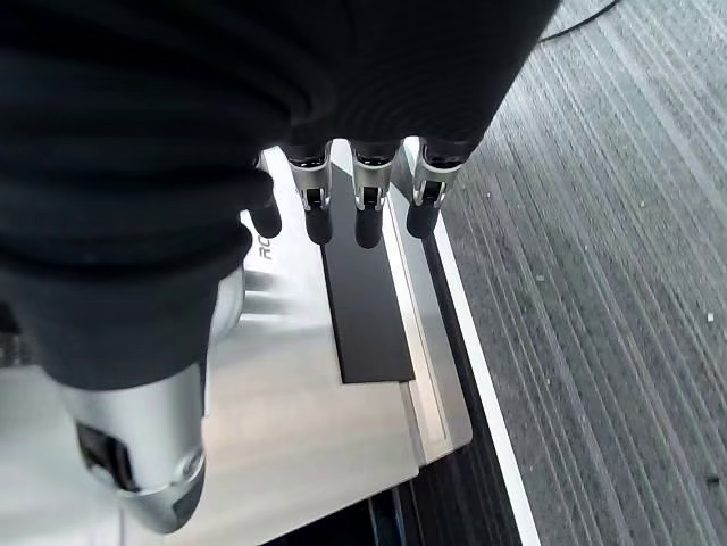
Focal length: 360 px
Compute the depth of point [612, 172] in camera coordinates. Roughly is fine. 54 cm
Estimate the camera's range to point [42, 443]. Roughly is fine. 11 cm
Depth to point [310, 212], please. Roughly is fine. 15 cm
